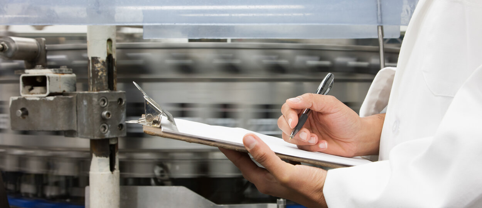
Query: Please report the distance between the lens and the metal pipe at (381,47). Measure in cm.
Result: The depth is 83.0 cm.
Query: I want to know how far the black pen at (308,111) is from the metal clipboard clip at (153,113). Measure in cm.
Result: I'd say 22.8 cm.
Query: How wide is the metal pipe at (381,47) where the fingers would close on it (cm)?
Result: About 0.9 cm across.
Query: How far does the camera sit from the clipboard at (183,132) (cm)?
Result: Roughly 46.2 cm.
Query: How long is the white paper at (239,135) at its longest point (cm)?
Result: 26.6 cm, roughly.
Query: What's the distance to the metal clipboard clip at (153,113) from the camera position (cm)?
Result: Maybe 48.1 cm.
